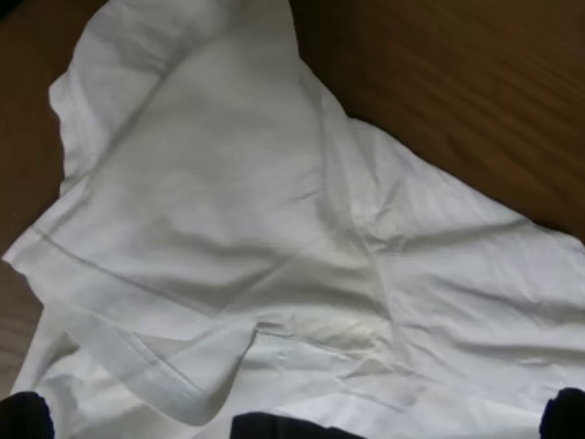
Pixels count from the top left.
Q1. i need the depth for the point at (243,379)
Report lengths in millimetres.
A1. 280 mm

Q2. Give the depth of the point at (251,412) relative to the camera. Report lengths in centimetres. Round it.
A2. 28 cm

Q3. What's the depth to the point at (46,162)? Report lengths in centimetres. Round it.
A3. 27 cm

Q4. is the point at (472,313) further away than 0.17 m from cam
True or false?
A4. true

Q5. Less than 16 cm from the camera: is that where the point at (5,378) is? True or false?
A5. false

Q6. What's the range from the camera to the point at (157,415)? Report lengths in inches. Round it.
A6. 10 in

